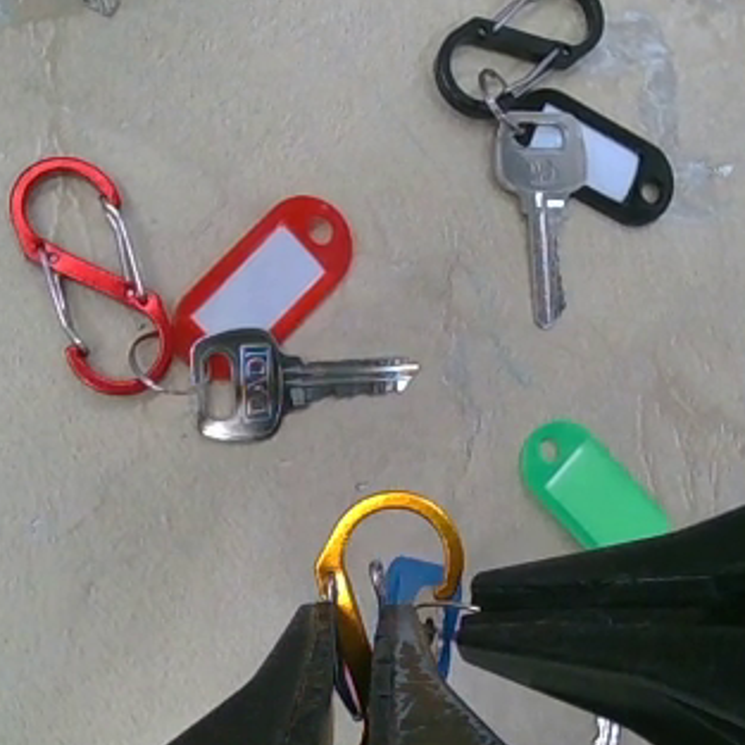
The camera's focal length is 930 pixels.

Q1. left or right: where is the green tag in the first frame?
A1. right

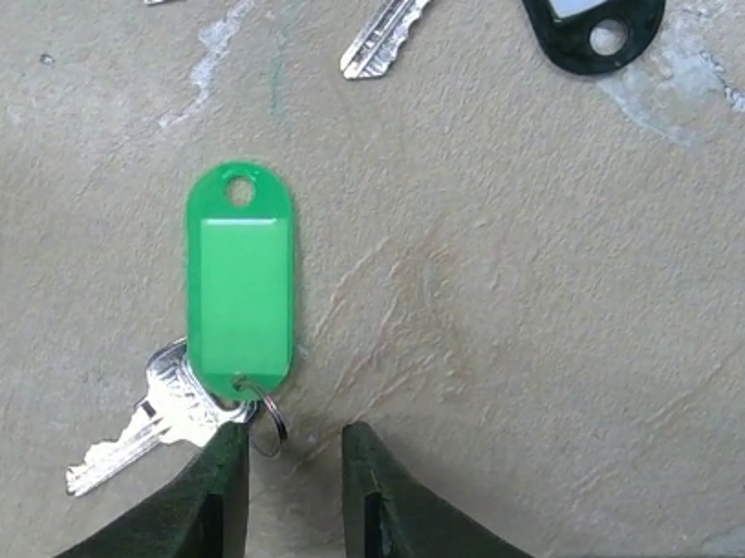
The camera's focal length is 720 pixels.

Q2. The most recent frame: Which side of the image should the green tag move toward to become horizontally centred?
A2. right

